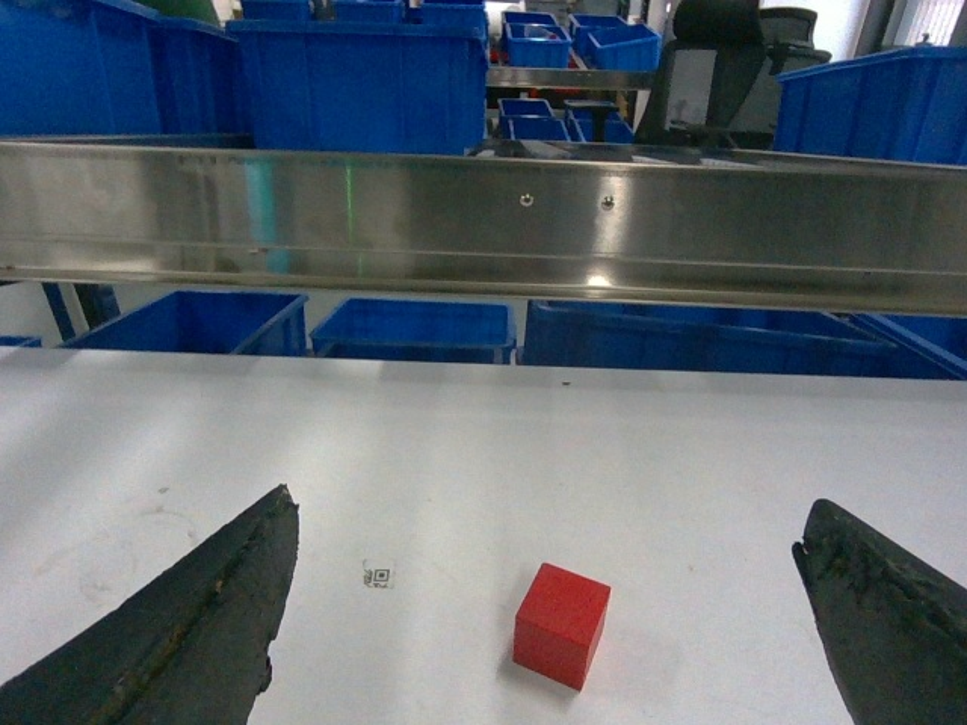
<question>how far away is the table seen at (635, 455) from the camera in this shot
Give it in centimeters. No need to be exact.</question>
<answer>The depth is 44 cm.</answer>
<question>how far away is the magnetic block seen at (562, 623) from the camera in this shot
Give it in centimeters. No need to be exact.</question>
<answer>The depth is 27 cm.</answer>
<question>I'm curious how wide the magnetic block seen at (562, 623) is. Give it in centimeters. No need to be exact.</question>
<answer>The magnetic block seen at (562, 623): about 4 cm.</answer>
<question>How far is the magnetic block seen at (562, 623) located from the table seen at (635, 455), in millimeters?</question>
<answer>Just about 188 mm.</answer>
